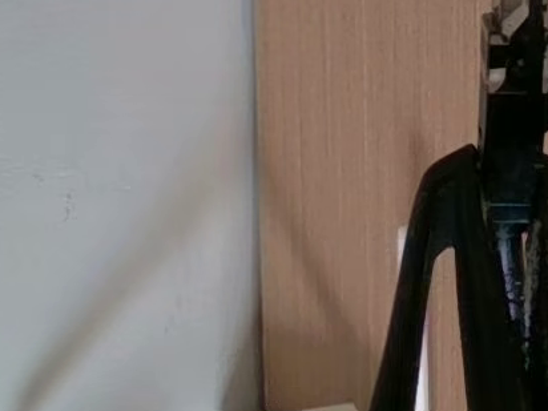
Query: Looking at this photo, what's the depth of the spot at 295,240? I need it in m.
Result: 0.496 metres or so.
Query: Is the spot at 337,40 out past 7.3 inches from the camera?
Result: Yes.
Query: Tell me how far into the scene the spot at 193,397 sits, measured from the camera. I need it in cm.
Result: Looks like 50.3 centimetres.
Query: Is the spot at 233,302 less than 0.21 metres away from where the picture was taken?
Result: No.
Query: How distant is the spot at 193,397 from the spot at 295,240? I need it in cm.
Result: Roughly 10.5 centimetres.
